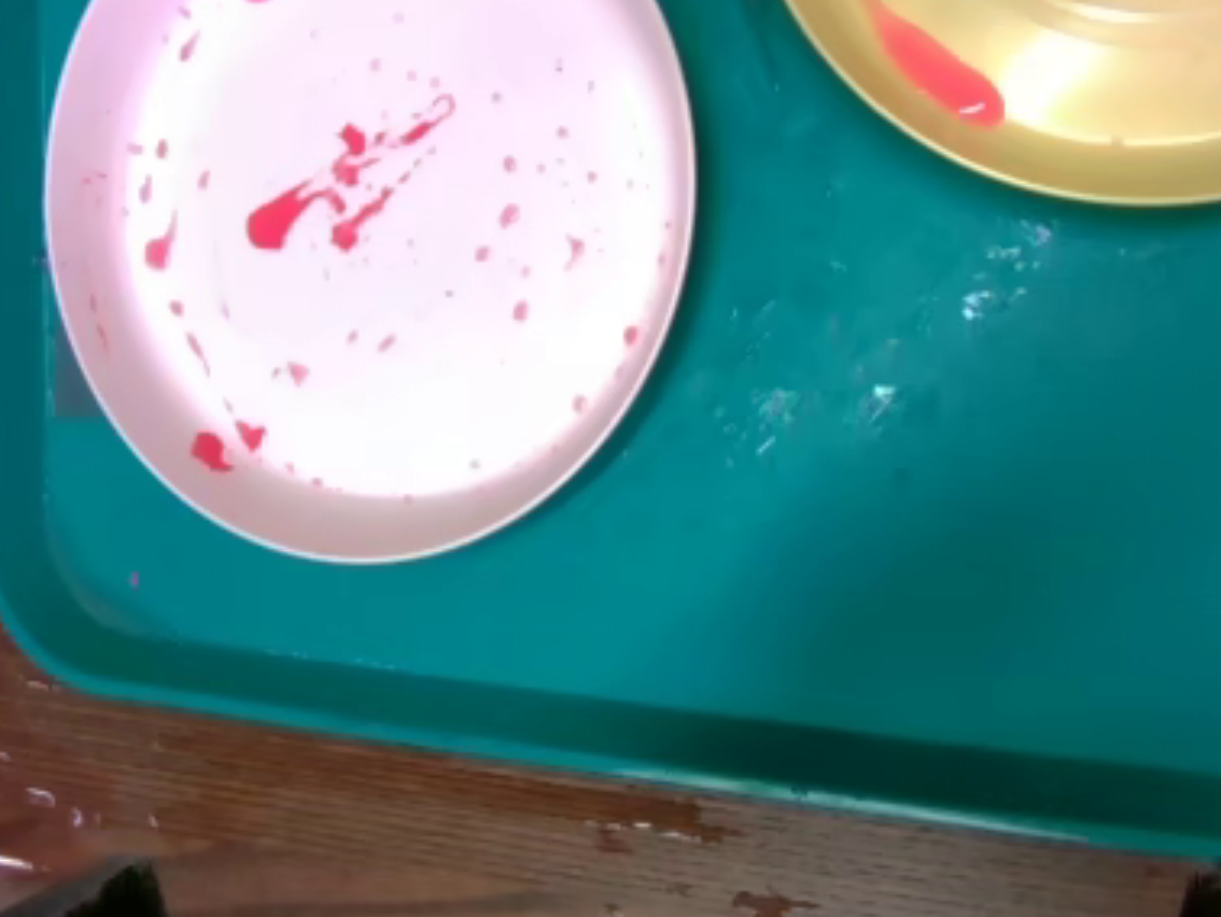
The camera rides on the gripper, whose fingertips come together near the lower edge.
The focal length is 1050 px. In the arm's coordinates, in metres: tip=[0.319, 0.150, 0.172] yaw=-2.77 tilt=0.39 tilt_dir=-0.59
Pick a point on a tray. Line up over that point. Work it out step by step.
Tray: at (1096, 534)
Where the gripper would land: (832, 593)
Gap right in the picture ≈ 0.062 m
Gap up in the picture ≈ 0.017 m
Picture right, in the arm's axes = (cos(yaw), sin(yaw)) = (cos(-2.77), sin(-2.77)) = (-0.932, -0.363)
Picture up, in the arm's axes = (-sin(yaw), cos(yaw)) = (0.363, -0.932)
Move = gap right · picture right + gap up · picture up = 0.062 · (-0.932, -0.363) + 0.017 · (0.363, -0.932) = (-0.052, -0.038) m
Target = tip + move = (0.319, 0.150) + (-0.052, -0.038) = (0.267, 0.112) m
Length of the move = √((-0.052)² + (-0.038)²) = 0.064 m
Lined up before the move (within 0.02 m)? 0.064 ≥ 0.02, so no
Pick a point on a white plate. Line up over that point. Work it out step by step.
White plate: at (369, 247)
Where the gripper would land: (832, 593)
Gap right in the picture ≈ -0.127 m
Gap up in the picture ≈ 0.090 m
Picture right, in the arm's axes = (cos(yaw), sin(yaw)) = (cos(-2.77), sin(-2.77)) = (-0.932, -0.363)
Picture up, in the arm's axes = (-sin(yaw), cos(yaw)) = (0.363, -0.932)
Move = gap right · picture right + gap up · picture up = -0.127 · (-0.932, -0.363) + 0.090 · (0.363, -0.932) = (0.151, -0.038) m
Target = tip + move = (0.319, 0.150) + (0.151, -0.038) = (0.470, 0.112) m
Length of the move = √(0.151² + (-0.038)²) = 0.156 m
Lined up before the move (within 0.02 m)? 0.156 ≥ 0.02, so no
